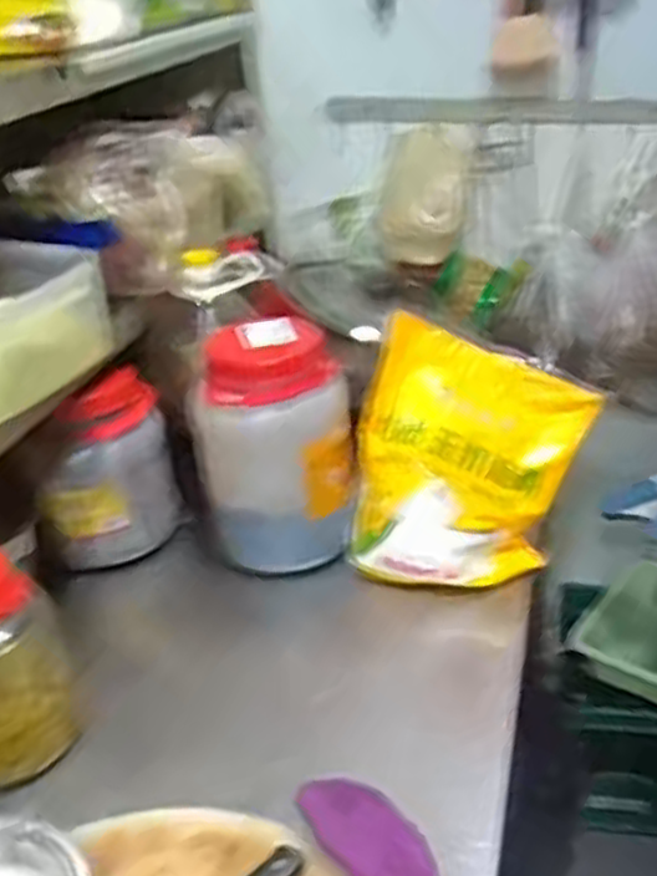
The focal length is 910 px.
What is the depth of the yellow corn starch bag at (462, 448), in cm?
108.5
